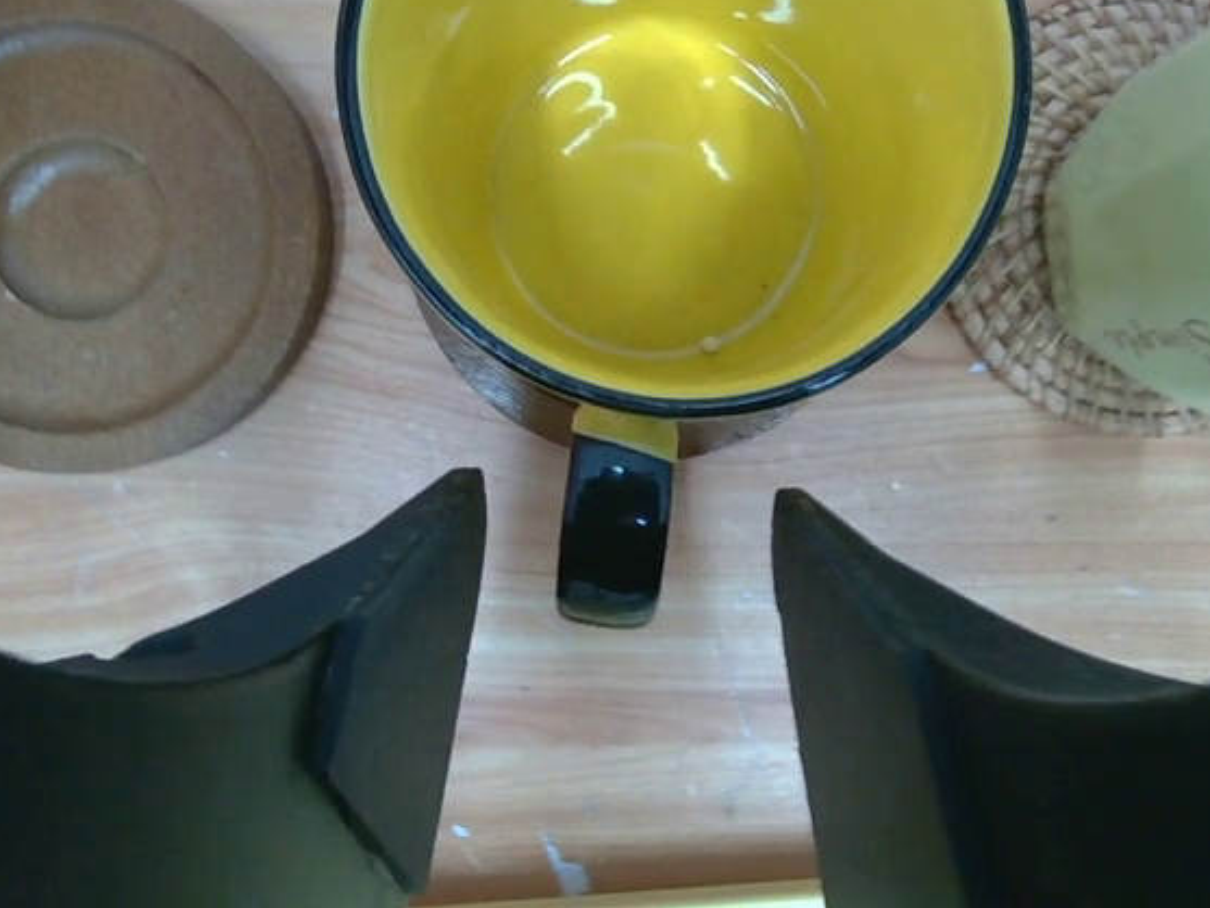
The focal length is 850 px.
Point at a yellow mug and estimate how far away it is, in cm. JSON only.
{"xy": [683, 153], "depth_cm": 18.2}
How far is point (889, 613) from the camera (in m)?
0.089
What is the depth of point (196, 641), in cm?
7.5
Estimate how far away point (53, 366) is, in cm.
18.8
